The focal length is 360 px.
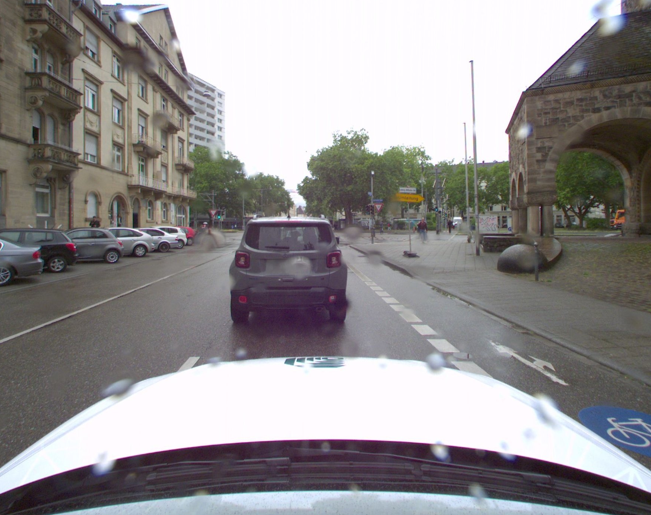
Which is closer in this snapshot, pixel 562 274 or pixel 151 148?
pixel 562 274

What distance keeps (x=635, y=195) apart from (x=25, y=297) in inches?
994

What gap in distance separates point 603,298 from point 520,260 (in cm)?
311

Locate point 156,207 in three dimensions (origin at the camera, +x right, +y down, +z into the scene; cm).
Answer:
(-1655, -487, 3390)

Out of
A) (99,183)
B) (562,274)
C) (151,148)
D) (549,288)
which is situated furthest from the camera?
(151,148)

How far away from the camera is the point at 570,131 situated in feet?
47.9

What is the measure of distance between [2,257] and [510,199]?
23082 mm

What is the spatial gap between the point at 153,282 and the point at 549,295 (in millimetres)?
9551

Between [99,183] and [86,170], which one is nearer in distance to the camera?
[86,170]

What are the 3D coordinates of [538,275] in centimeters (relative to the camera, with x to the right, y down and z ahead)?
(547, 40, 974)

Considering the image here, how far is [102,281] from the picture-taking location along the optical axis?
10448mm

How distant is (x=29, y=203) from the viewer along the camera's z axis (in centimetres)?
1788

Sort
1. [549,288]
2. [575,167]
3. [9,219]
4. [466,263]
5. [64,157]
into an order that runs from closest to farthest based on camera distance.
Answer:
[549,288], [466,263], [9,219], [64,157], [575,167]

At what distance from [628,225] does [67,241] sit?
25958mm

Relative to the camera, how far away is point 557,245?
1280 cm

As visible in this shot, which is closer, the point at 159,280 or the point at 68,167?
the point at 159,280

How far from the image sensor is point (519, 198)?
18354mm

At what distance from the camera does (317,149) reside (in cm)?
7479

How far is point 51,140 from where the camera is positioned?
19542mm

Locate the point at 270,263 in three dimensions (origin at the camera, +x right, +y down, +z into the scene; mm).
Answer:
(-798, 60, 5073)

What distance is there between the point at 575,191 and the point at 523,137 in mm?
57926

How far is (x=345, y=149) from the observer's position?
230ft

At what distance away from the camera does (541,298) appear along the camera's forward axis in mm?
7335
